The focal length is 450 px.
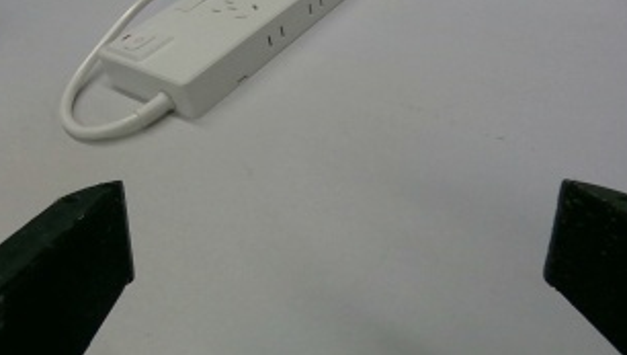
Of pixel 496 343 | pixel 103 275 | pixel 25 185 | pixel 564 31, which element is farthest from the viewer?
pixel 564 31

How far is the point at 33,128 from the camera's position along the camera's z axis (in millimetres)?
267

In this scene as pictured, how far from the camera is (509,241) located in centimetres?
17.1

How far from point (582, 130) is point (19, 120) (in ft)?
1.045

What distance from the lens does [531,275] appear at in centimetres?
16.0

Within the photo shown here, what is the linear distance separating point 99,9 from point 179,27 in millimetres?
156

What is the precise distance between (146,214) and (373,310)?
0.113 metres

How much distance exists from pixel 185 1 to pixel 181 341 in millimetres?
239

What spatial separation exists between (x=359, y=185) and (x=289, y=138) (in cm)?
4.9

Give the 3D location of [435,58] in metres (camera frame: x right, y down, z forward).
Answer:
(0.071, -0.069, 0.260)

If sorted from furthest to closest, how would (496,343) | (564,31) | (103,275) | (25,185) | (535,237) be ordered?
(564,31)
(25,185)
(535,237)
(496,343)
(103,275)

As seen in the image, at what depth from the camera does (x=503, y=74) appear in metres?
0.241

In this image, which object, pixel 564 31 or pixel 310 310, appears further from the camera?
pixel 564 31

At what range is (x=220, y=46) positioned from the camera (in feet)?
0.837

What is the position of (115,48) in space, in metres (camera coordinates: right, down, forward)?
(-0.122, -0.080, 0.267)

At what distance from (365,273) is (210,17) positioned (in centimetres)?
20.1

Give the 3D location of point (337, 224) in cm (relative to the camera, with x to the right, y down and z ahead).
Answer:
(1.0, 2.0, 18.7)

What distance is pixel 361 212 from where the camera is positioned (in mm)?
189

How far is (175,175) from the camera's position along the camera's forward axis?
0.220 meters

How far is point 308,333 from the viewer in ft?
0.512

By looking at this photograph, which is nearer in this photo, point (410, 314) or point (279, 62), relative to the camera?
point (410, 314)

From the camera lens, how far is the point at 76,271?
72 millimetres

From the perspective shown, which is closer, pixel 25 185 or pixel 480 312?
pixel 480 312
